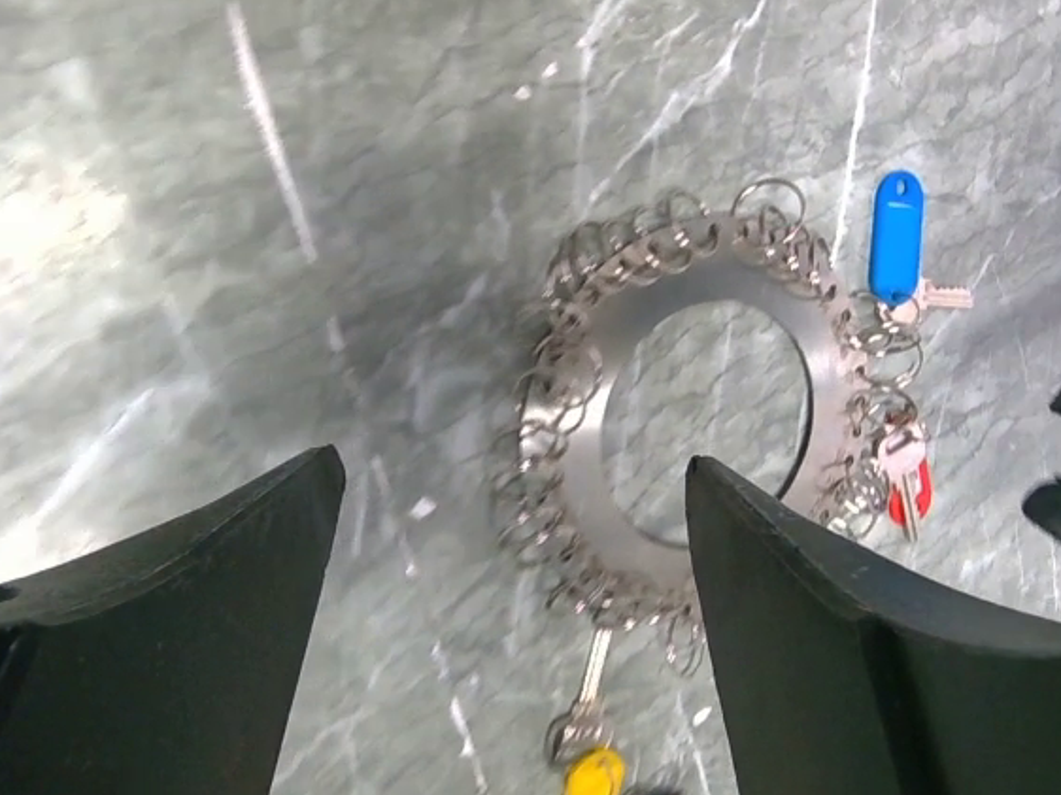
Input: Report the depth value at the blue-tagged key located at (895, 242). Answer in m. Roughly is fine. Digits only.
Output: 0.27
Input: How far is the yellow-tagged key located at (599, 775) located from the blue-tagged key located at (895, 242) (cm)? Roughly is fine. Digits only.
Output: 22
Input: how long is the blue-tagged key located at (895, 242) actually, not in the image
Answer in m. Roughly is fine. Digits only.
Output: 0.05
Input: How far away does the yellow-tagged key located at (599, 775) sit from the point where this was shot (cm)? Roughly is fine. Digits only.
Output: 25
